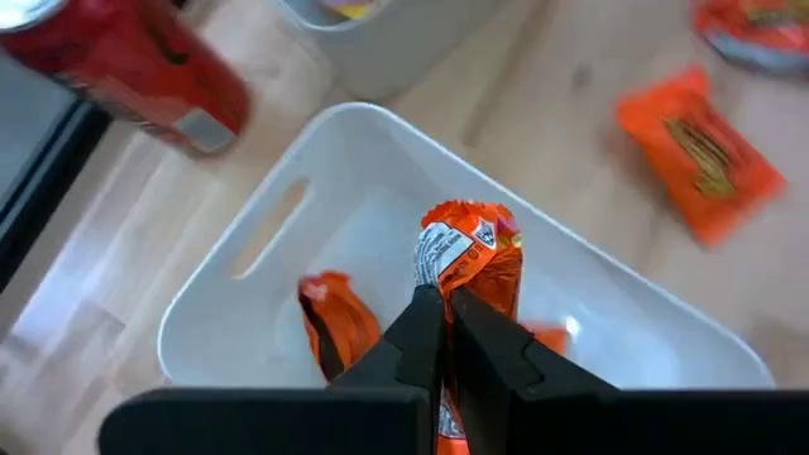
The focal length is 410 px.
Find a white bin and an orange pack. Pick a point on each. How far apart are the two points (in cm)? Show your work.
White bin: pixel (381, 172), depth ~ 23.4 cm
Orange pack: pixel (717, 175), depth ~ 20.5 cm
Gap across the image ~ 17.2 cm
Depth gap = 23.4 - 20.5 = 2.9 cm
Straight-line distance = sqrt(gap across the image**2 + depth gap**2) = sqrt(17.2**2 + 2.9**2) = 17.4 cm
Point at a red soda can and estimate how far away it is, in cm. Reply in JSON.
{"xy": [116, 48], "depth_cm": 17.4}
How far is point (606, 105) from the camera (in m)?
0.24
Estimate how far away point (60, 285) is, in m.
0.27
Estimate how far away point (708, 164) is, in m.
0.20
